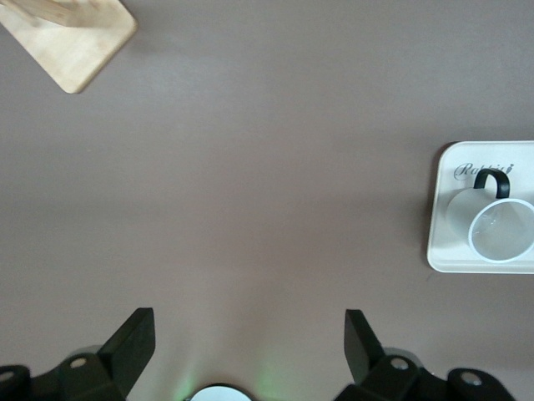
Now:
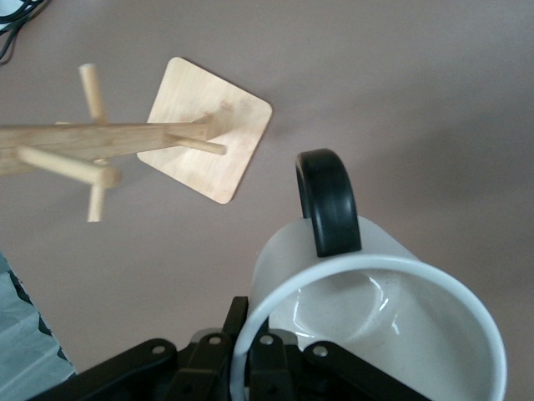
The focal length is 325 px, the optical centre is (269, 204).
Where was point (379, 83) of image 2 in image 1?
[230, 44]
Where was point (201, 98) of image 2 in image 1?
out of view
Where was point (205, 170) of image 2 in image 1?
[58, 54]
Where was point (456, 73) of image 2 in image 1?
[289, 63]
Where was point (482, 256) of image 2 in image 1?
[264, 217]
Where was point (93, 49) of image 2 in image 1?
out of view
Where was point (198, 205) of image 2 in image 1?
[45, 86]
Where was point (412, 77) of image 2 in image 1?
[257, 51]
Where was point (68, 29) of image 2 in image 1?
out of view
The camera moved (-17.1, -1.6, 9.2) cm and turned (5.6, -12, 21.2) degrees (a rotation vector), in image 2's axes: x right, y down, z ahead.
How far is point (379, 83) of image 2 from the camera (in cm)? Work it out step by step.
In image 1: (230, 44)
Lens distortion: small
With the camera's turn undone = (230, 44) rotated by (-5.6, 12, -21.2) degrees = (251, 95)
Parallax in x = 251 - 379 = -128 px
Pixels from centre = 251 - 269 = -18 px
Depth = (focal length * move right - pixels from centre * move ahead) / parallax = (325 * (-17.1) - (-18) * 9.2) / (-128) = (-5557.5 - (-165.6)) / (-128) = -5391.9 / (-128) = 42.1 cm
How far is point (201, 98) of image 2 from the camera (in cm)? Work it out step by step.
In image 1: out of view, so can't triangulate
Estimated depth ≈ 45.1 cm
